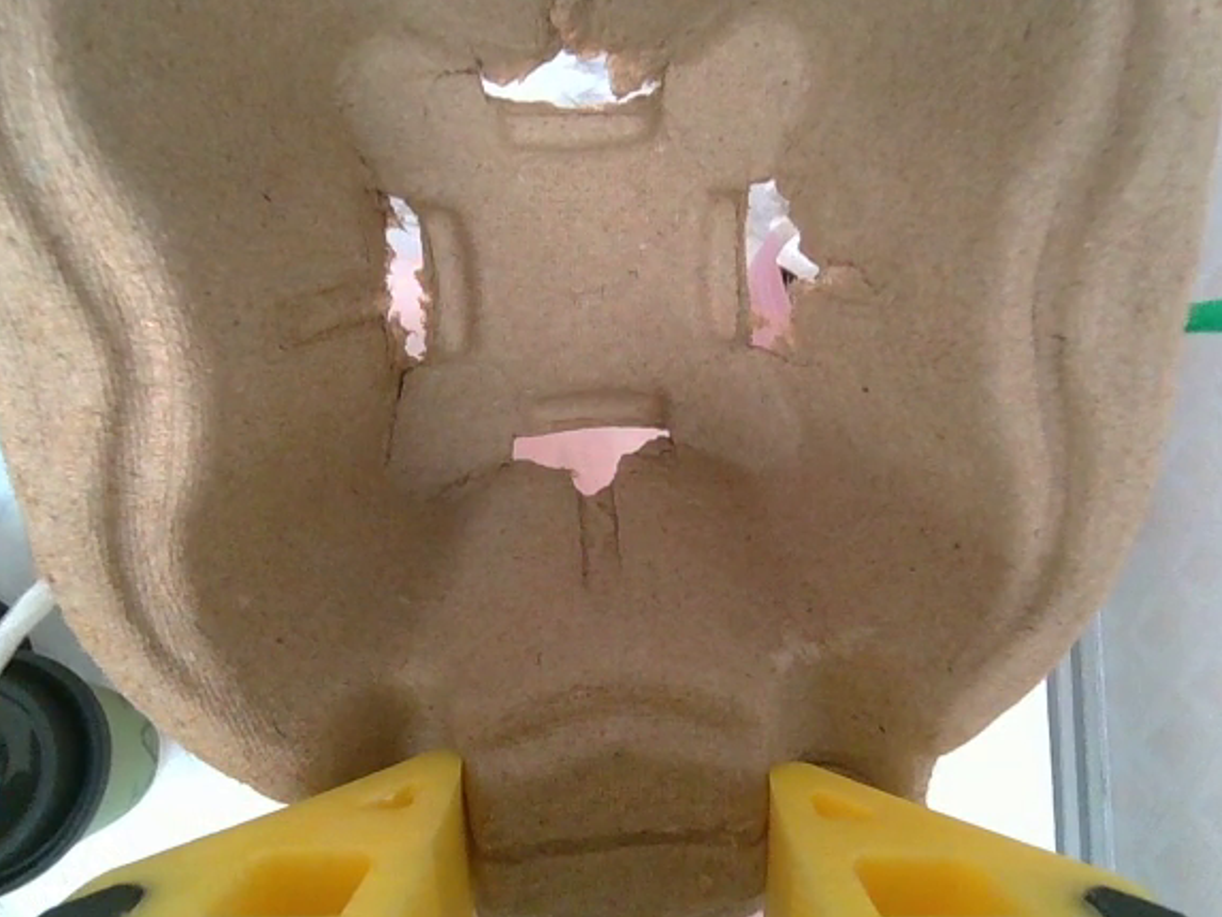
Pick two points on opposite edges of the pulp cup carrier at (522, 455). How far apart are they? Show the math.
True span ≈ 10.3 cm
Edges: (7, 455), (1156, 455)
Apparent span = 1156 − 7 = 1149 px
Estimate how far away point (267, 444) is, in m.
0.08
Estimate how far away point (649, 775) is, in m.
0.08
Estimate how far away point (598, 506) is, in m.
0.10
